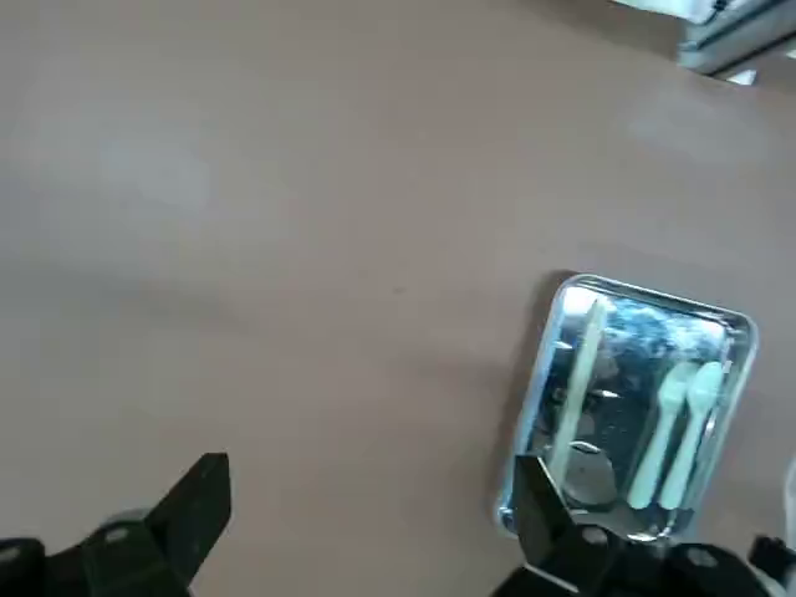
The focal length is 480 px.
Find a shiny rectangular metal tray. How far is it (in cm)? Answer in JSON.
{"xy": [656, 330], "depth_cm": 46.9}
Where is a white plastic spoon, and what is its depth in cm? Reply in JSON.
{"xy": [705, 384], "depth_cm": 47.2}
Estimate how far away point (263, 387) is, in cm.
45.6
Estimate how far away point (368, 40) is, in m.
0.423
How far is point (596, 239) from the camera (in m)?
0.456
